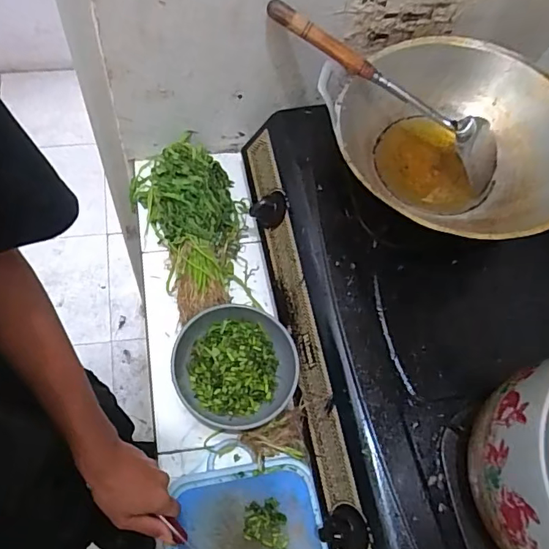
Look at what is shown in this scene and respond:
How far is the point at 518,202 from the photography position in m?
0.600

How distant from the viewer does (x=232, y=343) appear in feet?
2.046

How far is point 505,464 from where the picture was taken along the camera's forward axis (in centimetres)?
42.8

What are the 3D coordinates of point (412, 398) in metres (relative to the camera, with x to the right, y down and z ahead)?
(0.155, 0.143, 0.558)

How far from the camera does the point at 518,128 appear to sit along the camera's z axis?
65.9 centimetres

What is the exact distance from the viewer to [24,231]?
13.43 inches

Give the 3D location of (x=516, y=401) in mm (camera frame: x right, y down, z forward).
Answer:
(215, 116, 452)

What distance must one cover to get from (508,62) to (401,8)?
0.150m

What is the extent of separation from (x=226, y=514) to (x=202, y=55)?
578mm

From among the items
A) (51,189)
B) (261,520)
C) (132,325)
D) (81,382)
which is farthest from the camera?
(132,325)

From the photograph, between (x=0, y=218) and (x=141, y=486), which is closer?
(x=0, y=218)

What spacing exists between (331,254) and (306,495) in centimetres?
30.3

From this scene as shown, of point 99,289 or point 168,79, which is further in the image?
point 99,289

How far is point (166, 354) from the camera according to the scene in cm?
66.6

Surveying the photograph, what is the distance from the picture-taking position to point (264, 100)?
0.728 meters

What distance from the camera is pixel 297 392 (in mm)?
607

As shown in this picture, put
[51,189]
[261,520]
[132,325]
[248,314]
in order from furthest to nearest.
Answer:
[132,325] → [248,314] → [261,520] → [51,189]

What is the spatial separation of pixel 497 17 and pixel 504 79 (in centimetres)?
8.8

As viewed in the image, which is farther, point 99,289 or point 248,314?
point 99,289

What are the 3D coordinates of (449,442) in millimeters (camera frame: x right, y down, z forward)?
(187, 184, 532)

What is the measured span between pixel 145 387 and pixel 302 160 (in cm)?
94.9

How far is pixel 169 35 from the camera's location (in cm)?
59.6

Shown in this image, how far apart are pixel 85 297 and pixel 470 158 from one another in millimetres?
1212
